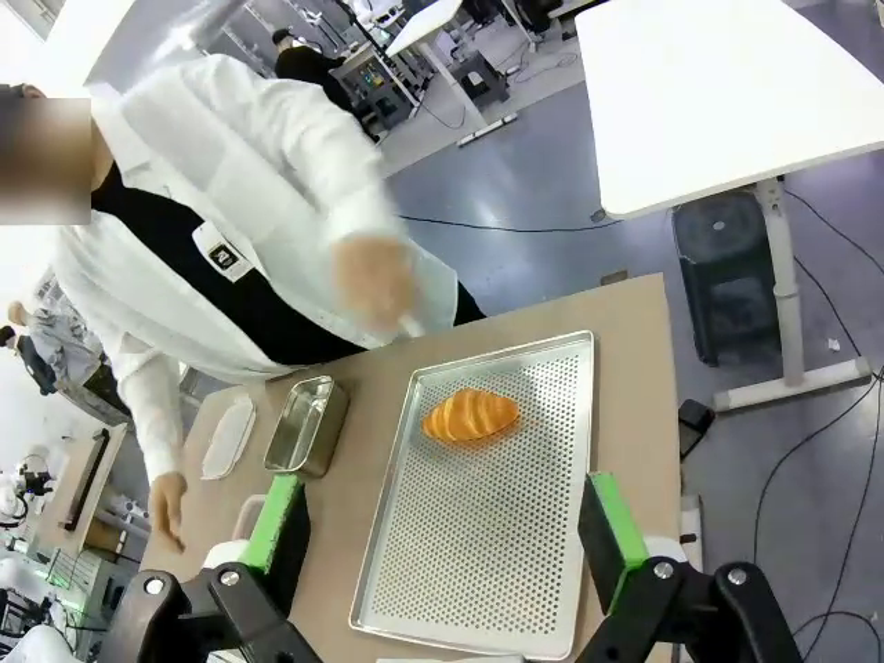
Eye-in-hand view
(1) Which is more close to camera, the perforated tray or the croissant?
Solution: The perforated tray.
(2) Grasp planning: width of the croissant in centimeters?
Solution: 6.7 centimetres.
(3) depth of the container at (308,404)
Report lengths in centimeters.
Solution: 91.4 centimetres.
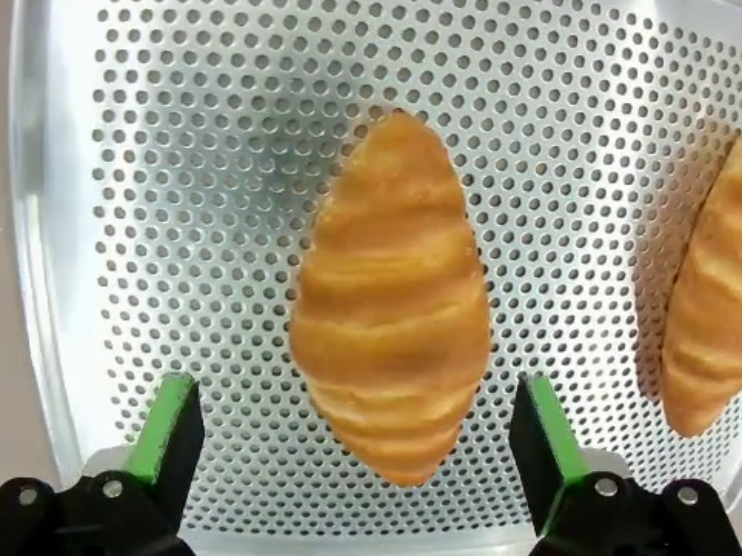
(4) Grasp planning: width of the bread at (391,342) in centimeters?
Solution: 6.5 centimetres.
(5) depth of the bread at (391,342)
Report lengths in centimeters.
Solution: 16.7 centimetres.
